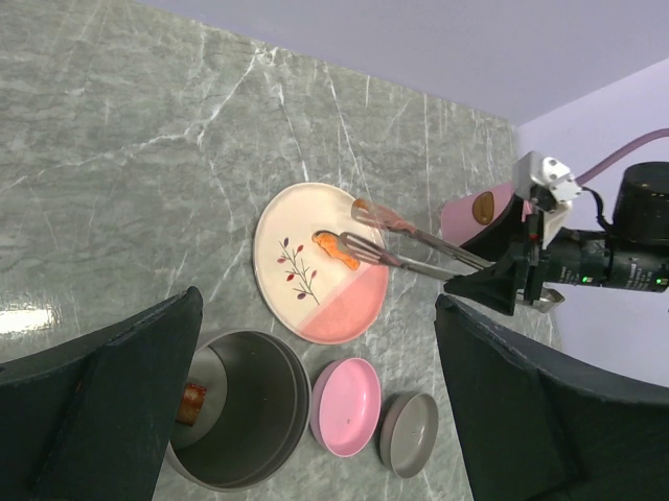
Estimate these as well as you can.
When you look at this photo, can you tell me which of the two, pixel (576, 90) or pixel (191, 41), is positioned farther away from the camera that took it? Pixel (576, 90)
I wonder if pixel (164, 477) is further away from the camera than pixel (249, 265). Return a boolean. False
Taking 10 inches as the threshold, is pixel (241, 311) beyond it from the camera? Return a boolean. True
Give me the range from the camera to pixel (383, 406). Approx. 21.6 inches
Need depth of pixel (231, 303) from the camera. Approx. 17.6 inches
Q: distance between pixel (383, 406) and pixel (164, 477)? Approx. 11.2 inches
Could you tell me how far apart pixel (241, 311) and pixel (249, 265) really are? Approx. 2.1 inches
